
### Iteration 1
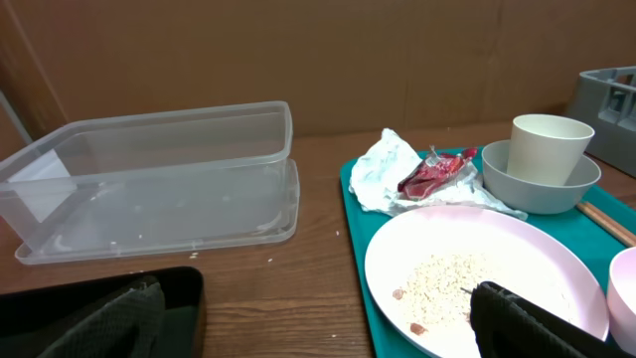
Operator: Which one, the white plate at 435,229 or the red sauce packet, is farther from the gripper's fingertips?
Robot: The red sauce packet.
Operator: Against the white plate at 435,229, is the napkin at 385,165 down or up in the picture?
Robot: Up.

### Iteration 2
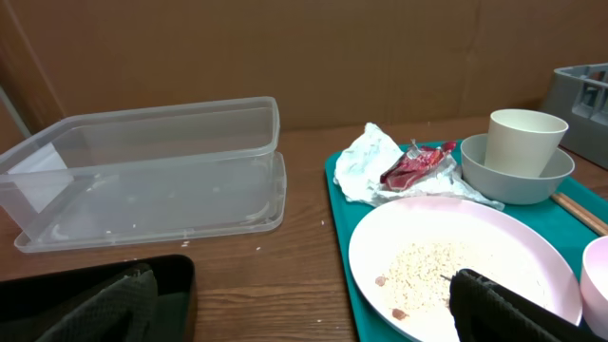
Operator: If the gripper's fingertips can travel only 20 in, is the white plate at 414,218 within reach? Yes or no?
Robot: Yes.
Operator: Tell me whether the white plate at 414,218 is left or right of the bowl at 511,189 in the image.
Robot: Left.
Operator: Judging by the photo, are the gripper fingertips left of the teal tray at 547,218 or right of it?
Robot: Left.
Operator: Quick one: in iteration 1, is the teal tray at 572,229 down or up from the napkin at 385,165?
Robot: Down.
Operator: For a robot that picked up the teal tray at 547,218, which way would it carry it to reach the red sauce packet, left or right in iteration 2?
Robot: Left.
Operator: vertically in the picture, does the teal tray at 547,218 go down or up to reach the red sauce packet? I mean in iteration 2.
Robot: Up.
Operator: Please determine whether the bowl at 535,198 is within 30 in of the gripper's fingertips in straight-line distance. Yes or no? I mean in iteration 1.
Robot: Yes.
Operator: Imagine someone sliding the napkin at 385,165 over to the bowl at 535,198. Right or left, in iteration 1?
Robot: Right.
